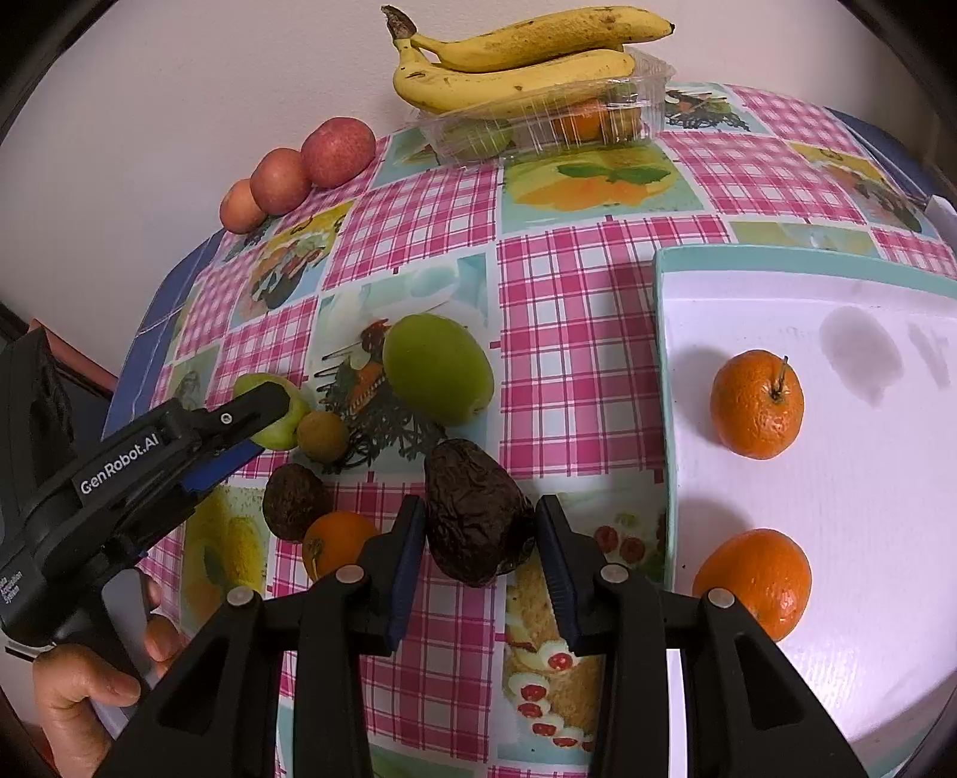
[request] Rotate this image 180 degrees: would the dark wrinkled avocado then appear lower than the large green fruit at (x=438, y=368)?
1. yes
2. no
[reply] 2
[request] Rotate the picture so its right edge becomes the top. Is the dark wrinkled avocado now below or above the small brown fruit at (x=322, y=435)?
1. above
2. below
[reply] 1
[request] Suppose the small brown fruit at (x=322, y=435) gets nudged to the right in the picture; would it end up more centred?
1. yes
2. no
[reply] 1
